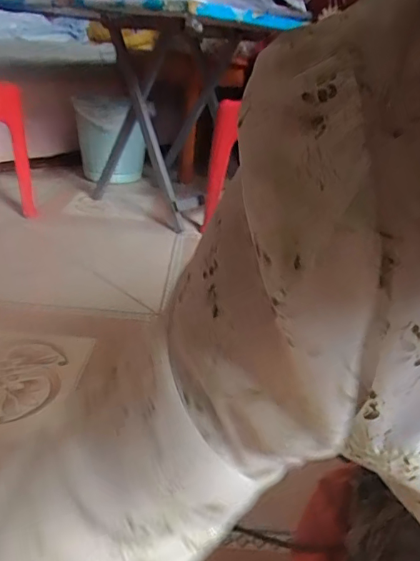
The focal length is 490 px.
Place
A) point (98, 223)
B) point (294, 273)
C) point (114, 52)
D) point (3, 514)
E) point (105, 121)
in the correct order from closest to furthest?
point (294, 273) < point (3, 514) < point (98, 223) < point (105, 121) < point (114, 52)

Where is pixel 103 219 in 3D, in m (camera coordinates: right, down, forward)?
(-0.294, -0.170, 1.359)

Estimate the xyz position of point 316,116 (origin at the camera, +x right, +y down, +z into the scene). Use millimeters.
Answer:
(32, -50, 150)

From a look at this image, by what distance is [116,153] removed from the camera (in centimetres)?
139.0

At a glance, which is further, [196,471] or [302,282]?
[196,471]

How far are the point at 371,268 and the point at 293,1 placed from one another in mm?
1194

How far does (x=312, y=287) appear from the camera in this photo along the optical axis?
0.146 meters

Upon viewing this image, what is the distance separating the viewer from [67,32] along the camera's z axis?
7.273 feet

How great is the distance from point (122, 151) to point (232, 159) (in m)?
0.357

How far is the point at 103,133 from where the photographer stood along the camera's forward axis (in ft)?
5.089

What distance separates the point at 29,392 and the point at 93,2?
2.737 feet

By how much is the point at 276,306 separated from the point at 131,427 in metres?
0.108

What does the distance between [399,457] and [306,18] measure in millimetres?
1169

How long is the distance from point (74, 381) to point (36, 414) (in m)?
0.070

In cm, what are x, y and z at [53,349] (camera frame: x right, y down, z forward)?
(-24.4, 10.8, 76.0)

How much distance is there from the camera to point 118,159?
143.3cm

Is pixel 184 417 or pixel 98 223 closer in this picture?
pixel 184 417

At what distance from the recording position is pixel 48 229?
1262 mm

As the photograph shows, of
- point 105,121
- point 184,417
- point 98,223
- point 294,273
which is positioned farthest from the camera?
point 105,121

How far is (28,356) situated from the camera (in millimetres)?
741

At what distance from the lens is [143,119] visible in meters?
1.339

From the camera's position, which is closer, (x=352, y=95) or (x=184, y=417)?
(x=352, y=95)

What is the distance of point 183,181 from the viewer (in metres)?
1.750
